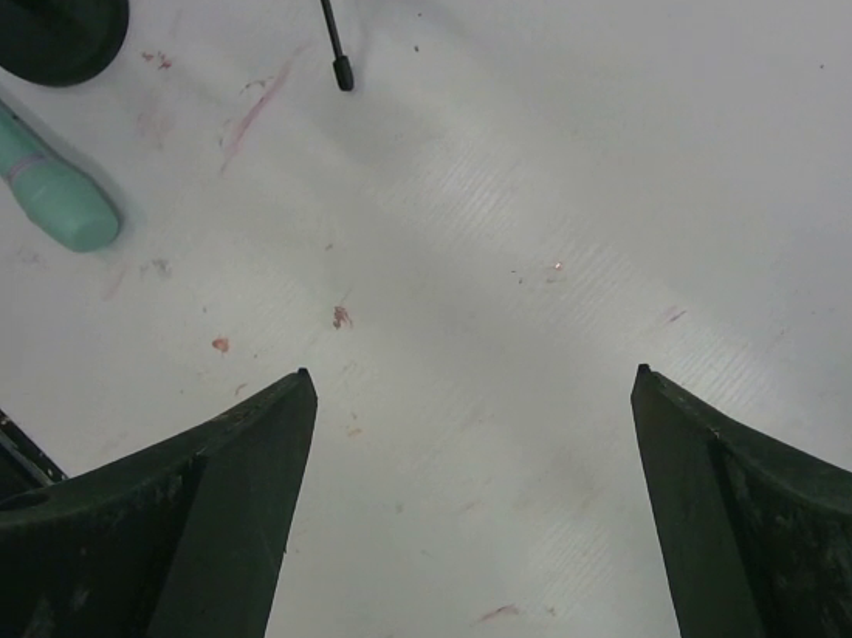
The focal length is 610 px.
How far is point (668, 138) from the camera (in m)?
0.400
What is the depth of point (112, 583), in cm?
7.1
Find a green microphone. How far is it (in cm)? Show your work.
Pixel: (58, 197)
Opposite edges: (22, 208), (65, 159)
Apparent size = sqrt((65 - 22)**2 + (208 - 159)**2) = 65 px
Real size ~ 4.4 cm
Depth = focal length * real size / apparent size = 610 * 4.4 / 65 = 41.3 cm
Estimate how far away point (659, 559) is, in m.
0.402
